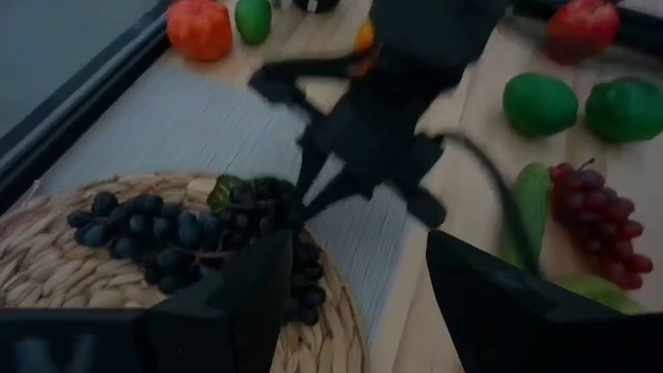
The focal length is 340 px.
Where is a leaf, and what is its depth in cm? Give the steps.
Location: (220, 203)
Edges: (209, 206), (236, 177)
Apparent size = √((236 − 209)² + (206 − 177)²) = 40 px
Physical size ≈ 3.3 cm
Distance from the camera = focal length × physical size ÷ apparent size = 340 × 3.3 ÷ 40 = 28.1 cm
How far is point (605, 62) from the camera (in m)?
0.503
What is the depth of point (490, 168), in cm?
38.8
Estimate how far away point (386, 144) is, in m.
0.212
